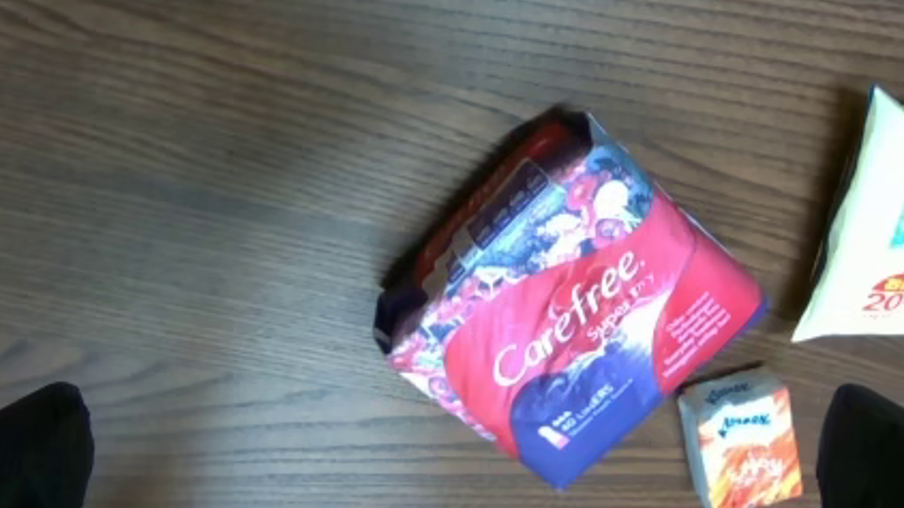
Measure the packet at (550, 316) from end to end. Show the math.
Actual size: about 12.3 cm
Edges: (455, 412), (667, 200)
Size in the image = sqrt((667 - 455)^2 + (412 - 200)^2) = 300 px
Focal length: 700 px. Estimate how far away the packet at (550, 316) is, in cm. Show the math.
Depth = focal length * actual size / size in the image = 700 * 12.3 / 300 = 28.7 cm
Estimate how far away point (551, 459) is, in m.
0.306
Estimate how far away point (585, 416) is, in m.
0.296
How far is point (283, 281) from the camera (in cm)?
32.4
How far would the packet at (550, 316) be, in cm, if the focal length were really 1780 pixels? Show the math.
Depth = focal length * actual size / size in the image = 1780 * 12.3 / 300 = 73.0 cm
